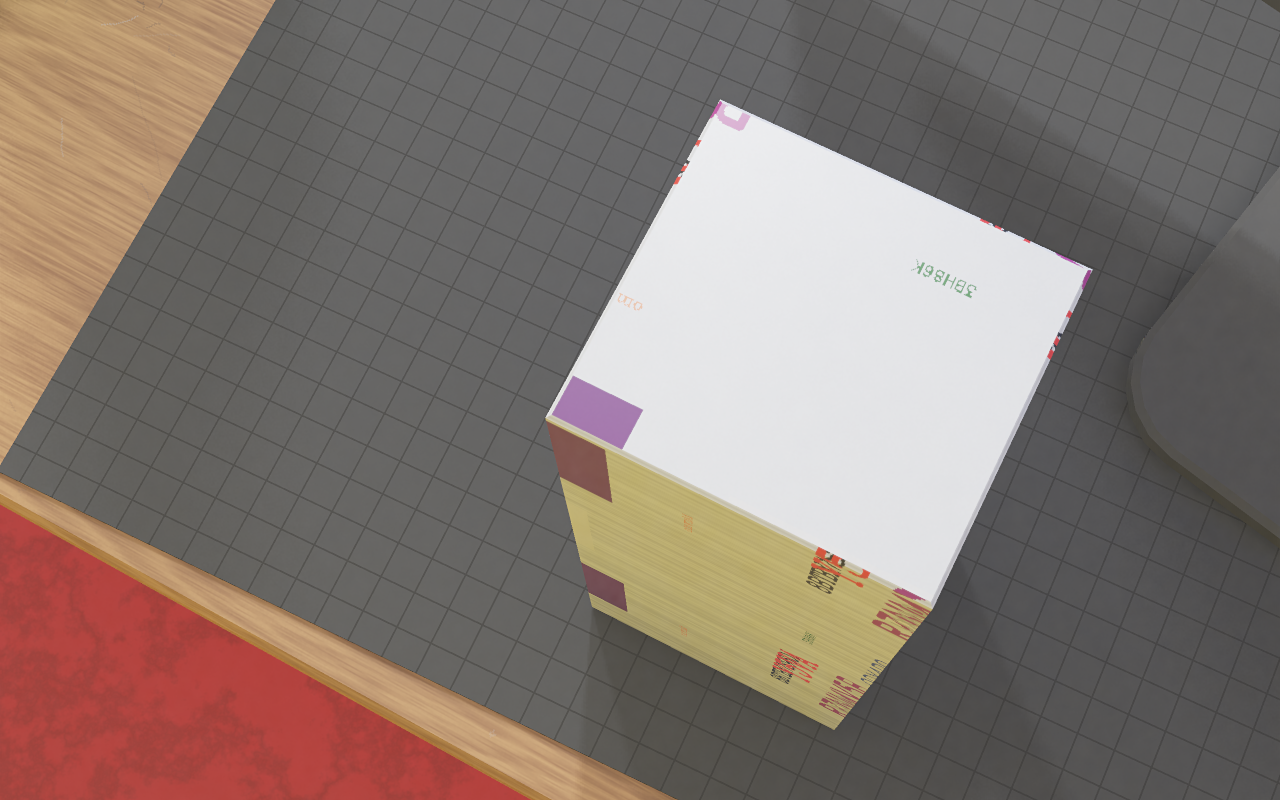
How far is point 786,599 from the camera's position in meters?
0.347

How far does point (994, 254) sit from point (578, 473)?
0.087 metres

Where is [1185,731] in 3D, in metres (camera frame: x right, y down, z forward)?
(0.146, 0.089, 0.474)

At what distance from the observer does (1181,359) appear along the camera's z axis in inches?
19.41

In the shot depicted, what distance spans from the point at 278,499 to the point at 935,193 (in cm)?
20.9

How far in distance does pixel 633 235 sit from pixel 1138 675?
18.7 cm

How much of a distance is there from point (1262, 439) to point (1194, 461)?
0.79 inches

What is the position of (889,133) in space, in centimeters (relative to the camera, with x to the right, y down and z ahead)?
(7.4, -7.9, 52.5)

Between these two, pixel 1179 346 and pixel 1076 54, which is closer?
pixel 1179 346

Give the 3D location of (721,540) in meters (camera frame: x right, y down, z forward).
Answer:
(0.015, 0.026, 0.327)

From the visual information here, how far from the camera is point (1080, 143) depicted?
1.716ft

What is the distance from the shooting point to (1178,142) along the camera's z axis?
1.715ft

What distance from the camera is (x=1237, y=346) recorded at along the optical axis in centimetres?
49.4

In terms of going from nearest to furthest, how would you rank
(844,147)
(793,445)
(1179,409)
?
1. (793,445)
2. (1179,409)
3. (844,147)

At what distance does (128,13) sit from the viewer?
543mm

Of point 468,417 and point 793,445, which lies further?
point 468,417

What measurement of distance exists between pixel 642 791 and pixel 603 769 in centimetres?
1.2

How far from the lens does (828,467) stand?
0.991 ft

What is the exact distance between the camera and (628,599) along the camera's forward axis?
0.443 meters

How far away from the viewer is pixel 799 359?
308 millimetres

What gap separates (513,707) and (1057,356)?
18.2 cm

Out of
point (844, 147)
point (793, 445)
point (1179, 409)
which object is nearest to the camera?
point (793, 445)
